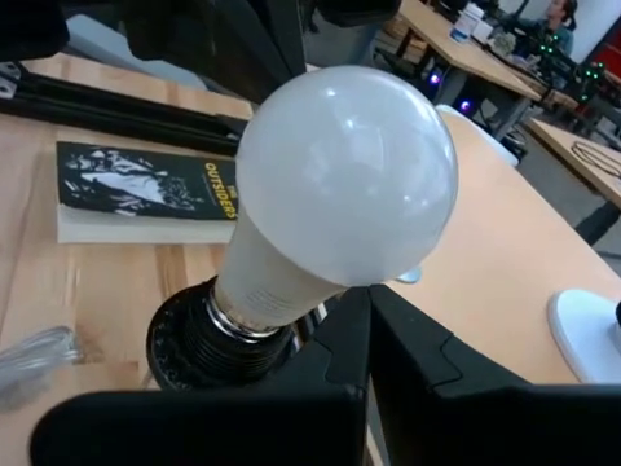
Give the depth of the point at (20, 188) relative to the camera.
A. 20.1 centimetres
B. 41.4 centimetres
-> B
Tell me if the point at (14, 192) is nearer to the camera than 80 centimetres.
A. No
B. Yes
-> B
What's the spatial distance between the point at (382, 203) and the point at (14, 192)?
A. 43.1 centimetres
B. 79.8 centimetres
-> A
